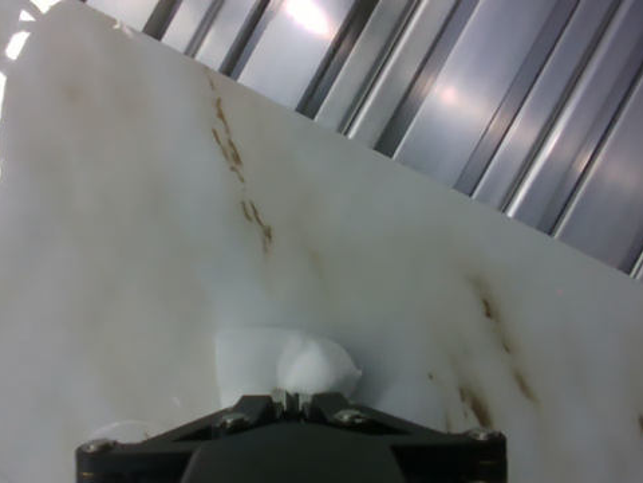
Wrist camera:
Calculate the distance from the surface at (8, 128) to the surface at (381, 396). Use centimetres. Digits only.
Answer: 20.9
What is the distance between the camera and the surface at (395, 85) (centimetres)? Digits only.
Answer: 27.6
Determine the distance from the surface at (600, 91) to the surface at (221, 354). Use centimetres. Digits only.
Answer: 20.6
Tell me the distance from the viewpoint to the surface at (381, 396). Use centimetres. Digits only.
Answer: 27.3
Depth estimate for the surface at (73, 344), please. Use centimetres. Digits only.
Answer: 27.4
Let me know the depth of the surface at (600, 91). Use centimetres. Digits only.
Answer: 27.5
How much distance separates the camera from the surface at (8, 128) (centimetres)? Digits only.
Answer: 27.5
